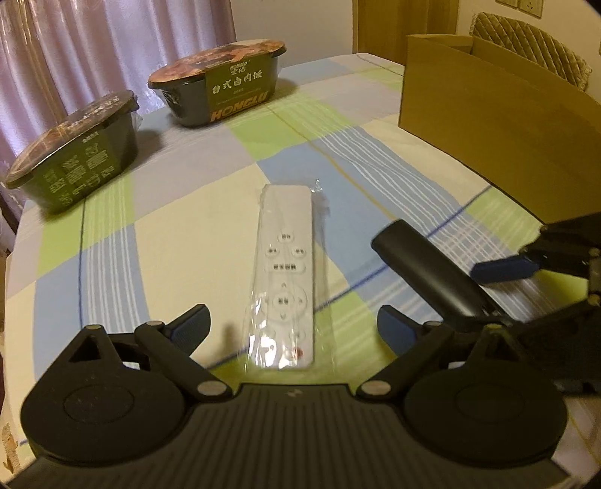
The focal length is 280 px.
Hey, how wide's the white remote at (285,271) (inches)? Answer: 1.6 in.
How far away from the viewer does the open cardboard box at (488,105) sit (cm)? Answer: 20.8 cm.
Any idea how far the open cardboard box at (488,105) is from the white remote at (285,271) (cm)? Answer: 25.5 cm.
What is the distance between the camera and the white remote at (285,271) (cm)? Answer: 19.4 cm.
